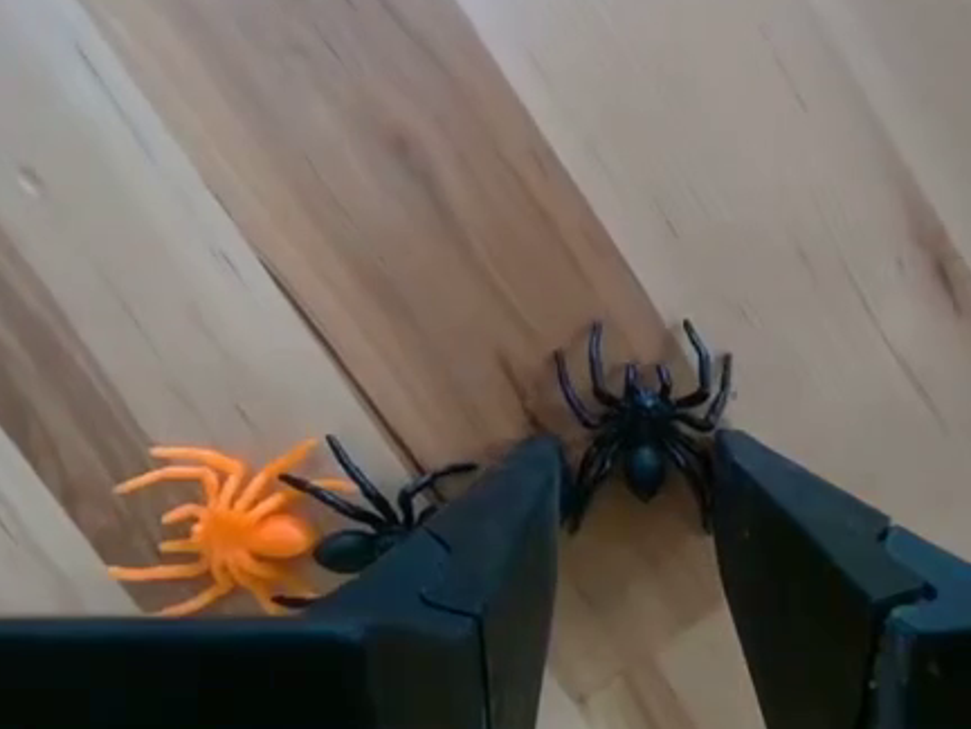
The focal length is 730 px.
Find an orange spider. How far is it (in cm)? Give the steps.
Position in the image: (225, 529)
Opposite edges: (211, 451), (214, 599)
Size in pixels = sqrt((214 - 211)^2 + (599 - 451)^2) = 148 px
Real size: about 1.9 cm
Depth = focal length * real size / size in pixels = 730 * 1.9 / 148 = 9.4 cm
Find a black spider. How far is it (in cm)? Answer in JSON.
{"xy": [641, 421], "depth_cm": 9.5}
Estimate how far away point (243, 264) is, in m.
0.090
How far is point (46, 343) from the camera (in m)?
0.089
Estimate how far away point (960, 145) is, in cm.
9.6
